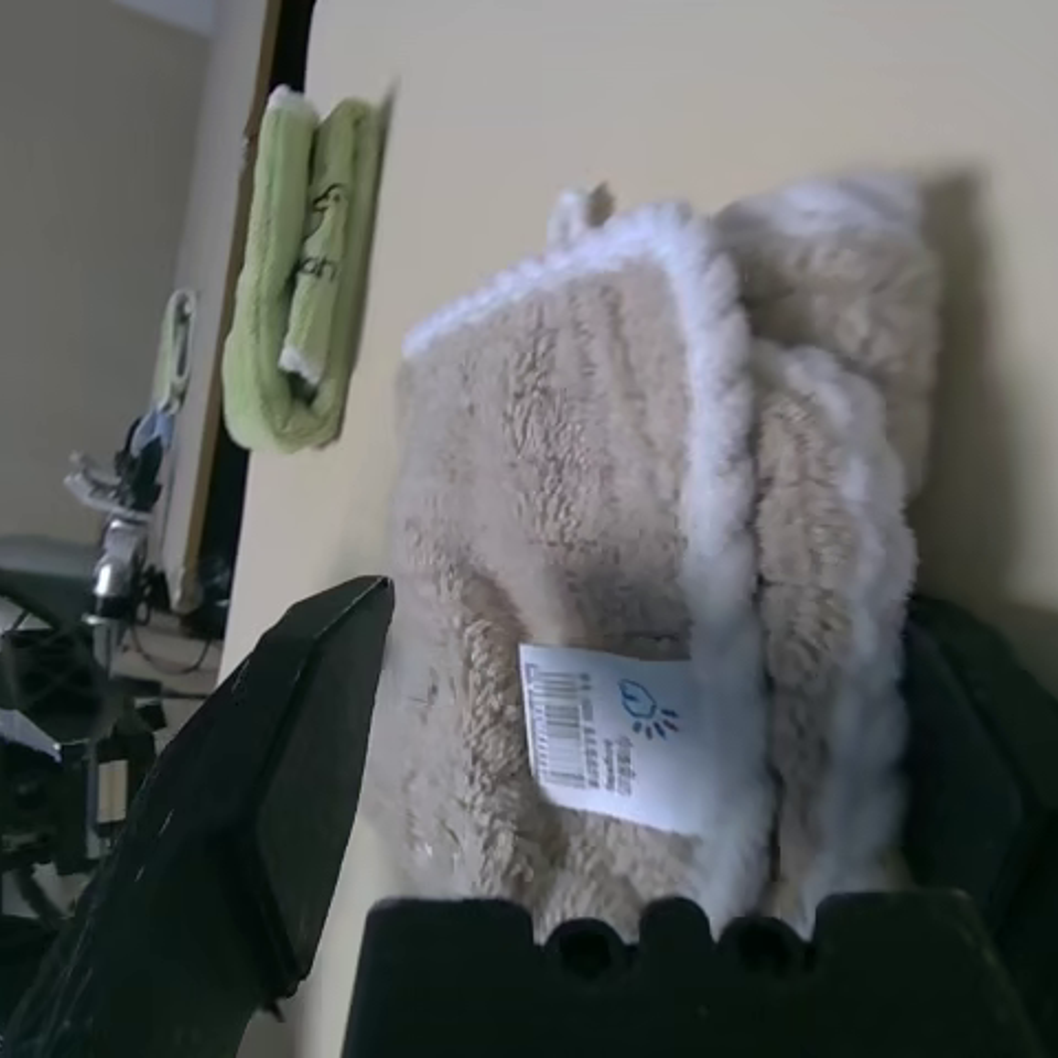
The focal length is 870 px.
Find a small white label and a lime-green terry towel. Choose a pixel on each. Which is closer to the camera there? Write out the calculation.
Small white label: at (618, 748), depth: about 13.1 cm
Lime-green terry towel: at (292, 342), depth: about 41.1 cm
Comparison: 13.1 < 41.1
Closer: small white label
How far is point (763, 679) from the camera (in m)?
0.112
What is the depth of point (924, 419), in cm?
11.7
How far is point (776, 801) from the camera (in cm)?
11.1
